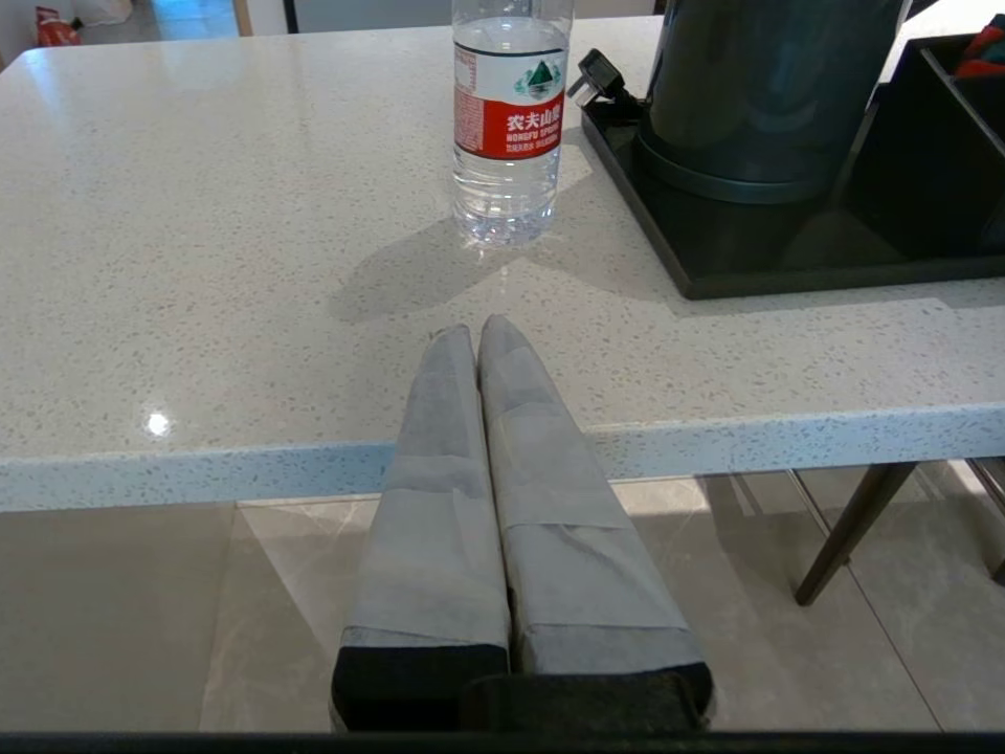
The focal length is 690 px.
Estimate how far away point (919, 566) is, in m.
1.223
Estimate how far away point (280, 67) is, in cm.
68.7
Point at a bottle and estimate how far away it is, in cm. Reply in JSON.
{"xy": [511, 32], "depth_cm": 34.8}
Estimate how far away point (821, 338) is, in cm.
36.4
